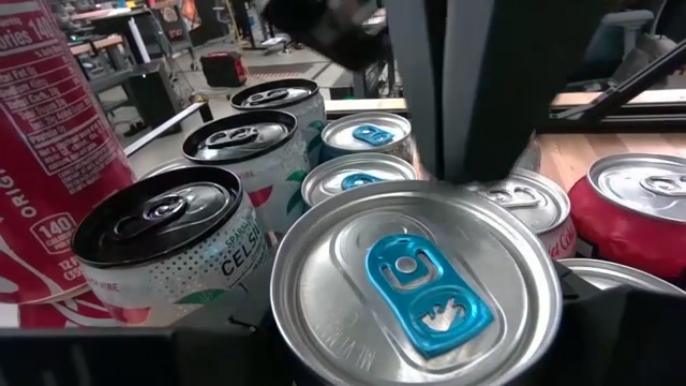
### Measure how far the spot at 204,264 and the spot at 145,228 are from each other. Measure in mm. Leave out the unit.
23

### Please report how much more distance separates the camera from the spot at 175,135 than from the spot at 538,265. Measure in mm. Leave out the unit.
3221

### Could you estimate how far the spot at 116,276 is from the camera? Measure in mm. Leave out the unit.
96

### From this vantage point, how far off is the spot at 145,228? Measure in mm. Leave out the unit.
109

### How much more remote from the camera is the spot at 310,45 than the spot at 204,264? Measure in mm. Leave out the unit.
54

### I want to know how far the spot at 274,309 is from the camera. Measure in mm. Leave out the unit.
67

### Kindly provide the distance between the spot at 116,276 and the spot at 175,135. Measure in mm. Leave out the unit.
3606

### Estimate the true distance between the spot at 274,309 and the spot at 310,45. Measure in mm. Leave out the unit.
130

